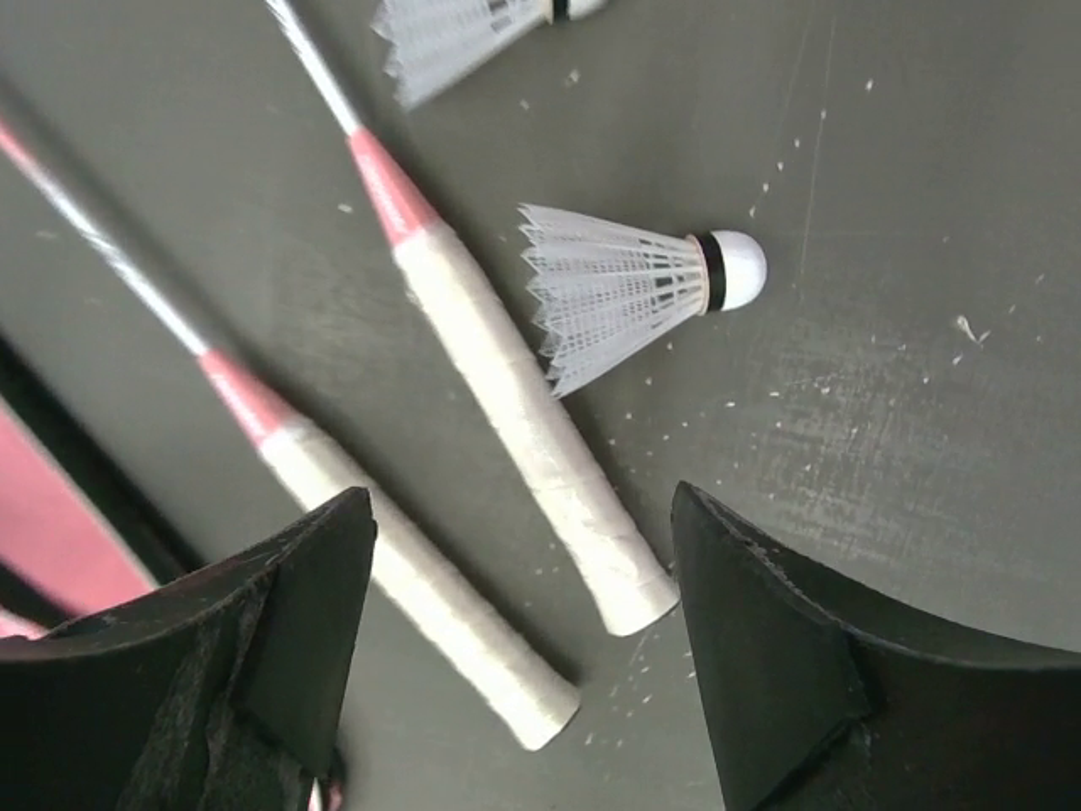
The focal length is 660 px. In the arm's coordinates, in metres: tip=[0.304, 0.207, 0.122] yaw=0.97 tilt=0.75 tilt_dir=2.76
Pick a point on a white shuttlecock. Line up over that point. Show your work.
White shuttlecock: at (613, 286)
Going straight down, the gripper lands at: (581, 427)
Offset right in the image: about 0.012 m
Offset up in the image: about 0.050 m
Image right, in the arm's axes = (cos(yaw), sin(yaw)) = (cos(0.97), sin(0.97)) = (0.565, 0.825)
Image up, in the arm's axes = (-sin(yaw), cos(yaw)) = (-0.825, 0.565)
Move = offset right * image right + offset up * image up = 0.012 * (0.565, 0.825) + 0.050 * (-0.825, 0.565) = (-0.034, 0.038) m
Goal = tip + move = (0.304, 0.207) + (-0.034, 0.038) = (0.270, 0.245) m
Length of the move = sqrt((-0.034)^2 + 0.038^2) = 0.051 m
Lined up before moving (within 0.02 m)? 0.051 >= 0.02, so no
